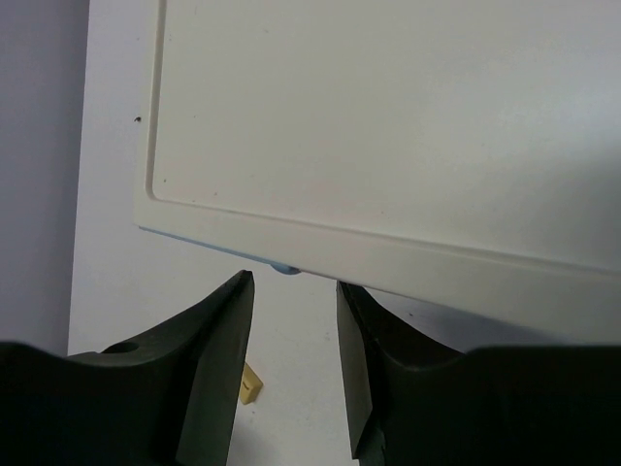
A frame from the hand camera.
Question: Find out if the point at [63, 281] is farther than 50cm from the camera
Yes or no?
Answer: Yes

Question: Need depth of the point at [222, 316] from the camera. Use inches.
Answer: Estimated at 3.9in.

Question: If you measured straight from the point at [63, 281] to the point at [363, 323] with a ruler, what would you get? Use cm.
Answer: Just about 71.3cm.

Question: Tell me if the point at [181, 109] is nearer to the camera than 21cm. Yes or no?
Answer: Yes

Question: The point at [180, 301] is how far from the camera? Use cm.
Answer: That's 40.8cm.

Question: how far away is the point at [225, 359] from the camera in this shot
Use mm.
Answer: Its depth is about 101mm.

